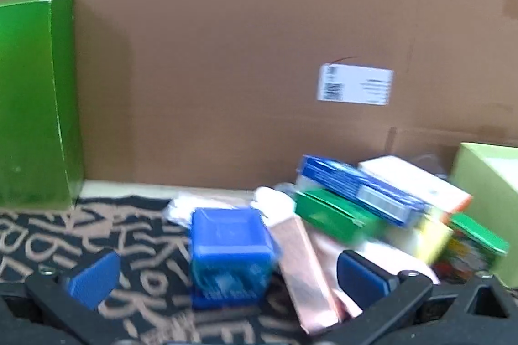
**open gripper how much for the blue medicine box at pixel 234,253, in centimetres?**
5.7 centimetres

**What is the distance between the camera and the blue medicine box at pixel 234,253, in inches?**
8.5 inches

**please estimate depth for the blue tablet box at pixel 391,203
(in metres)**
0.234 metres

